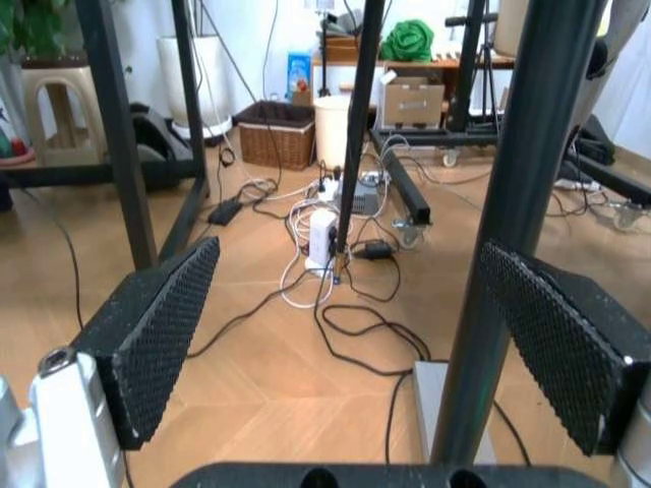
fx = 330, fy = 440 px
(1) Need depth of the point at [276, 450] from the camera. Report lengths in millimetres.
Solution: 713 millimetres
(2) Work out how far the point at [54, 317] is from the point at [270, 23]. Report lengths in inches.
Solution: 75.3 inches
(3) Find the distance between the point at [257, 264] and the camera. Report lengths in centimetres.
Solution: 121.4 centimetres
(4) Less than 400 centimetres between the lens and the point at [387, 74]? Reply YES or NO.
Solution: YES
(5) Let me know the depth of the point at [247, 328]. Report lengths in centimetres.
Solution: 97.7 centimetres
